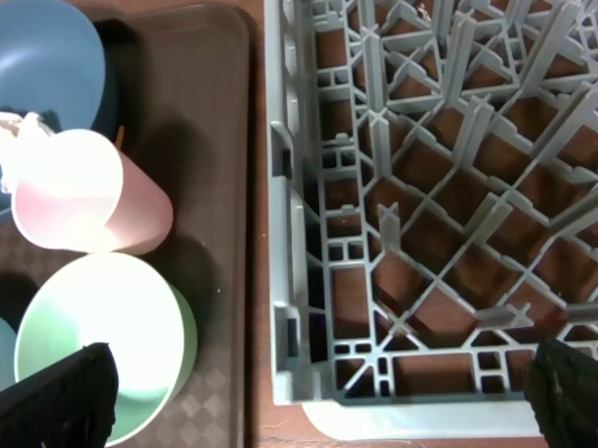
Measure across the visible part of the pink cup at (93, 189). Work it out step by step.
Real size ≈ 7.4 cm
Edges: (90, 252), (96, 133)
Size in the image = √((96 − 90)² + (252 − 133)²) = 119 px
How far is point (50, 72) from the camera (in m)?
0.382
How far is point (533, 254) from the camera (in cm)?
27.5
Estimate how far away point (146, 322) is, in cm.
30.4
